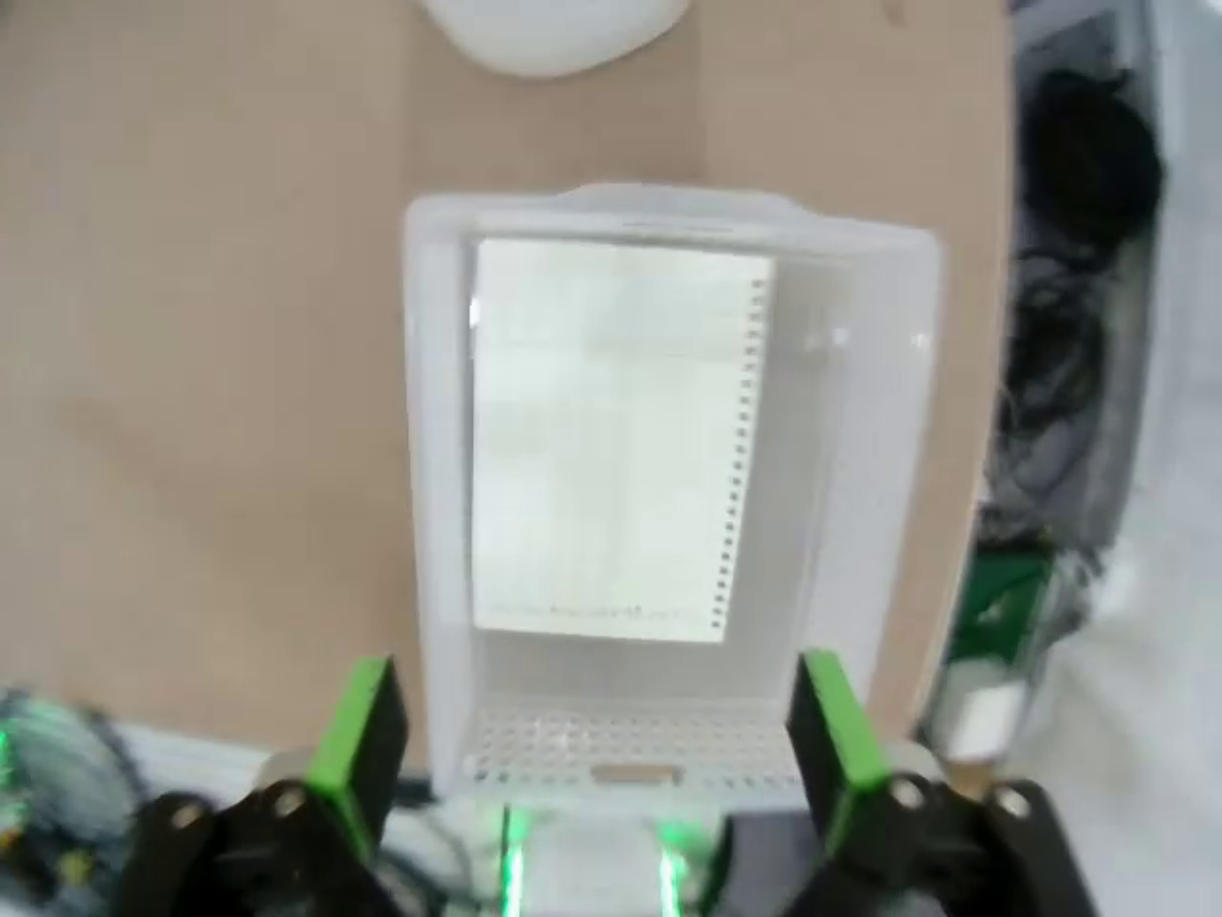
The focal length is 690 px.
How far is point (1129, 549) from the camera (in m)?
1.25
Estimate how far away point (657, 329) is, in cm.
32.9
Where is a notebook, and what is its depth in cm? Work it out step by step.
Position in the image: (617, 352)
Endpoints: (598, 637), (626, 244)
Apparent size = √((626 − 598)² + (637 − 244)²) = 394 px
Real size ≈ 20.8 cm
Depth = focal length × real size / apparent size = 690 × 20.8 / 394 = 36.4 cm
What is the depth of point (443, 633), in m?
0.32
